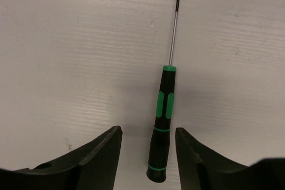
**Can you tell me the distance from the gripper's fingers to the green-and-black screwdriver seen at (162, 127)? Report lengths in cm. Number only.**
1.2

